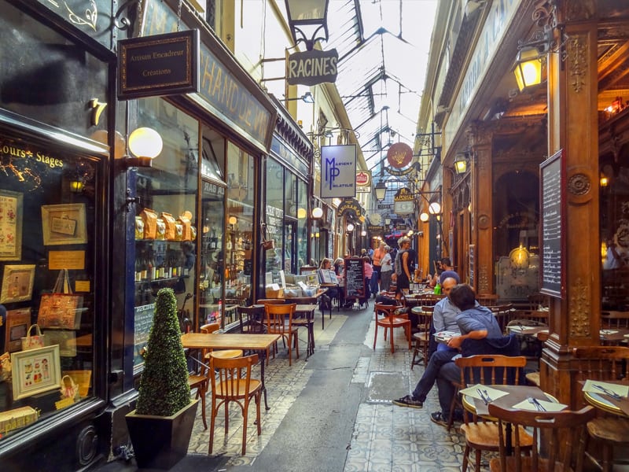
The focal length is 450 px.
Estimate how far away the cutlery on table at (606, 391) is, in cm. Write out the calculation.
Edges: (592, 384), (623, 397)
True size ≈ 24.2 cm
Apparent size = √((623 − 592)² + (397 − 384)²) = 34 px
Depth = focal length × true size ÷ apparent size = 450 × 24.2 ÷ 34 = 320.3 cm
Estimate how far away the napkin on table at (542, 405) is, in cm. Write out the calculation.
Edges: (516, 404), (565, 409)
True size ≈ 34.1 cm
Apparent size = √((565 − 516)² + (409 − 404)²) = 49 px
Depth = focal length × true size ÷ apparent size = 450 × 34.1 ÷ 49 = 313.2 cm
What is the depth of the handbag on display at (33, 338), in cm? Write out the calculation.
Edges: (33, 324), (33, 349)
True size ≈ 21.9 cm
Apparent size = 349 − 324 = 25 px
Depth = focal length × true size ÷ apparent size = 450 × 21.9 ÷ 25 = 394.2 cm
